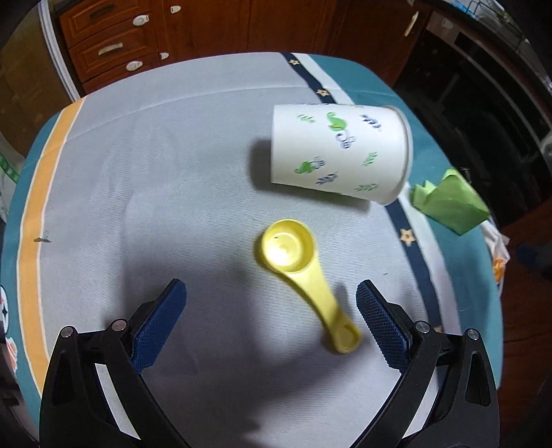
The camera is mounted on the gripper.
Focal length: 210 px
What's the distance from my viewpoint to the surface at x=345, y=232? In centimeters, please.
14.4 cm.

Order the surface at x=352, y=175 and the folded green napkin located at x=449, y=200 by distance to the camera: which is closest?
The surface at x=352, y=175 is nearer the lens.

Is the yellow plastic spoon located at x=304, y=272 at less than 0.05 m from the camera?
No.

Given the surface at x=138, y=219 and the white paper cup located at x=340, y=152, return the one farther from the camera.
I'd go with the surface at x=138, y=219.

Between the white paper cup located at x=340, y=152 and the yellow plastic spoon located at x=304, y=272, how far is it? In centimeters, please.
Approximately 7.1 cm.

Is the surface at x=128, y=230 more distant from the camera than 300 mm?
No.

